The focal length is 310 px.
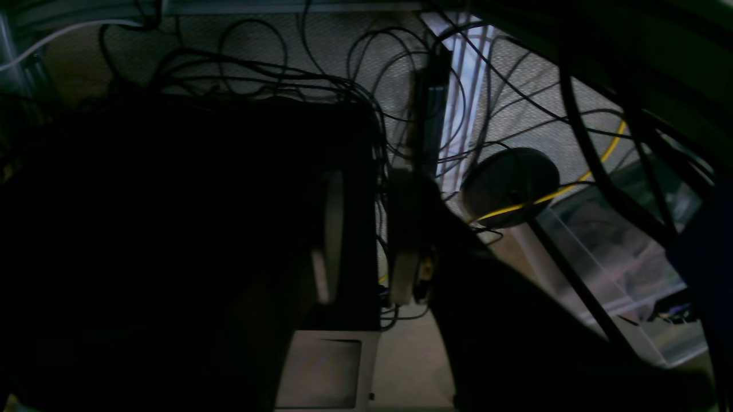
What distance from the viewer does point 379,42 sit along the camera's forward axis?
1.713 ft

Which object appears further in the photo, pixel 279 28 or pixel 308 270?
pixel 279 28

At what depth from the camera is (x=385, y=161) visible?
634 millimetres

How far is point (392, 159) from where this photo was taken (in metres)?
0.654

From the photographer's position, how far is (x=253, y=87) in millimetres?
573

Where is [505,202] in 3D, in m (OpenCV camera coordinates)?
(0.282, -0.014, 0.661)

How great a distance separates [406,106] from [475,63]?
137mm

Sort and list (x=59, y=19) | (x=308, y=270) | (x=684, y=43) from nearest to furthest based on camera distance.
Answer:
(x=308, y=270) → (x=684, y=43) → (x=59, y=19)

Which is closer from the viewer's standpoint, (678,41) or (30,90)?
(678,41)

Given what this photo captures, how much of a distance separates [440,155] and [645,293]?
46.8 centimetres

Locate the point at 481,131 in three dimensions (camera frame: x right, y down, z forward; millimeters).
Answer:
(219, -156, 623)

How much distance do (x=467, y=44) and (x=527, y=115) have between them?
0.696ft

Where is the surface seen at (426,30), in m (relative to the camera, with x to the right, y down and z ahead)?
(0.087, -0.289, 0.500)

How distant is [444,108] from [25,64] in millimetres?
700

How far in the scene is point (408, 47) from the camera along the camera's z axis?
52.6 centimetres

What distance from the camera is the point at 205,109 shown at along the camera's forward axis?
53.5cm

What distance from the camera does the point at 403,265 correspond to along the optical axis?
3.32 inches

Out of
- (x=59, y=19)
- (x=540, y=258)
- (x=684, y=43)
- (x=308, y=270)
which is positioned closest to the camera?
(x=308, y=270)

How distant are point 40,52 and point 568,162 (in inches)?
40.48

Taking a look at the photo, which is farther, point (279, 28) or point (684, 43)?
point (279, 28)

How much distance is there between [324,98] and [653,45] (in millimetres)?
503

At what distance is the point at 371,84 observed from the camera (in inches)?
22.34

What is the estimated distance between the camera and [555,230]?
71.4 cm
